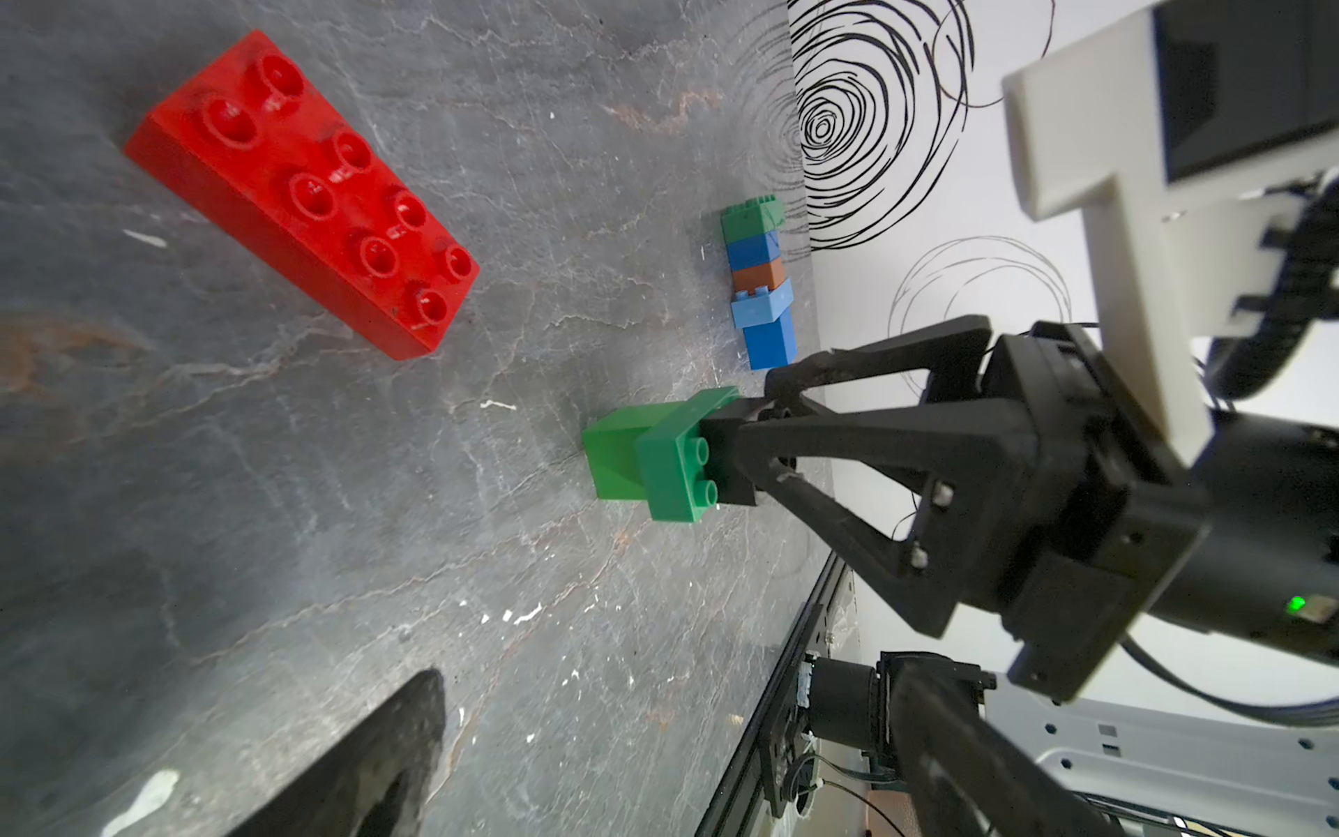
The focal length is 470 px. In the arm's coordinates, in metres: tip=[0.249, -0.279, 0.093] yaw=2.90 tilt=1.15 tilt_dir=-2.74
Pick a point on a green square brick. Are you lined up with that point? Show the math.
Green square brick: at (609, 464)
Spot straight below the gripper: (411, 626)
Gap right in the image ≈ 0.078 m
Gap up in the image ≈ 0.046 m
Image right, in the arm's axes = (cos(yaw), sin(yaw)) = (cos(2.90), sin(2.90)) = (-0.971, 0.239)
Image up, in the arm's axes = (-sin(yaw), cos(yaw)) = (-0.239, -0.971)
Move = gap right × image right + gap up × image up = 0.078 × (-0.971, 0.239) + 0.046 × (-0.239, -0.971) = (-0.087, -0.026) m
Target = tip + move = (0.249, -0.279) + (-0.087, -0.026) = (0.162, -0.305) m
Distance to move = √((-0.087)² + (-0.026)²) = 0.091 m
Lined up (within 0.02 m)? 0.091 ≥ 0.02, so no
